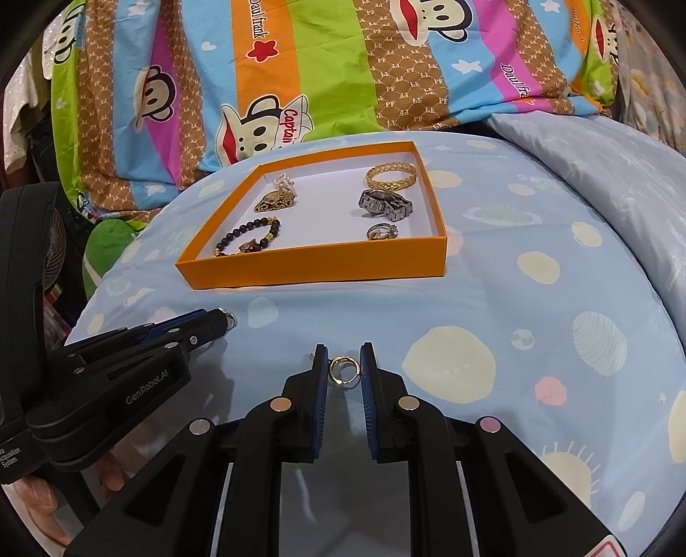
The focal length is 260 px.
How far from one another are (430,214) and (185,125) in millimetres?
662

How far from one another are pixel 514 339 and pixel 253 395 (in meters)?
0.145

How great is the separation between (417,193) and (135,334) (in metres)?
0.261

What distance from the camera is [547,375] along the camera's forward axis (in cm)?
10.2

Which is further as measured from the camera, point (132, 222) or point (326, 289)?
point (132, 222)

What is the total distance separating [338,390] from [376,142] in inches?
15.01

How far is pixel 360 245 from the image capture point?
152 millimetres

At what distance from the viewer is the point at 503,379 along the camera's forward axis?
10.9 centimetres

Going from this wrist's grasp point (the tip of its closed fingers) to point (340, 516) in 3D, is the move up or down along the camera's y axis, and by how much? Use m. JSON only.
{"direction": "down", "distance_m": 0.061}

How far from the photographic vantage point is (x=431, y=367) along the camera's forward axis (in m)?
0.123

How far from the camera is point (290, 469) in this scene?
10.1cm

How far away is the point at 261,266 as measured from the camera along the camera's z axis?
0.173 m

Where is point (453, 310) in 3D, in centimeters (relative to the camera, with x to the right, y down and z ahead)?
(6.2, 1.3, 14.3)

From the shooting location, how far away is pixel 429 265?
15.6cm

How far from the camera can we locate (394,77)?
1.296ft

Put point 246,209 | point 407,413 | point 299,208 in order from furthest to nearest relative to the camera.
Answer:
point 246,209
point 299,208
point 407,413

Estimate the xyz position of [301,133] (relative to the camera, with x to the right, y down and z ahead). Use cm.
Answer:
(-8.6, -30.5, 45.4)

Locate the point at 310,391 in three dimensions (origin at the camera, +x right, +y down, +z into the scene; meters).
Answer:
(-0.012, 0.035, 0.084)

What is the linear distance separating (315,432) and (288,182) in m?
0.290

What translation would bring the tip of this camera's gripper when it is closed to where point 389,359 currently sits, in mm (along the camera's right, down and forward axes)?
(22, 0, 2)

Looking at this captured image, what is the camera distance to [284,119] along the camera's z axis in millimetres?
442

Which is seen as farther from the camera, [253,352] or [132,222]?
[132,222]

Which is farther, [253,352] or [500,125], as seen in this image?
[500,125]

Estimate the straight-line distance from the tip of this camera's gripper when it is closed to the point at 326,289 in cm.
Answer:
5.8

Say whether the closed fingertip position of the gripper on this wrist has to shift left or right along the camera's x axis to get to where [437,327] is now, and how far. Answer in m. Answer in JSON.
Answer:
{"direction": "right", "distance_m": 0.049}

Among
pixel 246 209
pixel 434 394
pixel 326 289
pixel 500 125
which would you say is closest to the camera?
pixel 434 394

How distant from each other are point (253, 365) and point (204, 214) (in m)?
0.264
